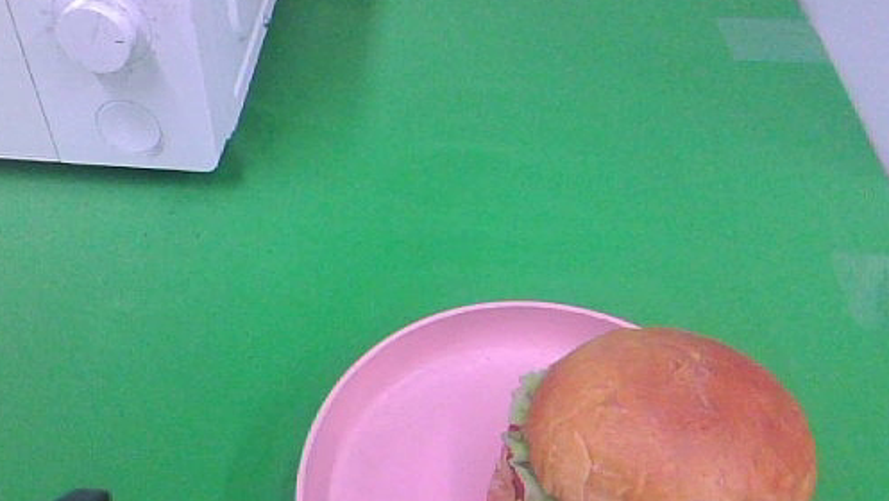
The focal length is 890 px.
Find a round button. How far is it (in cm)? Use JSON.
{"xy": [127, 126], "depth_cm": 49.4}
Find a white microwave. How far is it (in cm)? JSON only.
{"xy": [101, 47], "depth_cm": 44.2}
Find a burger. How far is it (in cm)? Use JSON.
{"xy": [651, 421], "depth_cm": 32.1}
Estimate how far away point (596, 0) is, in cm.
70.0
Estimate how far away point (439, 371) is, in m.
0.446
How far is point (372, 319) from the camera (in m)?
0.473
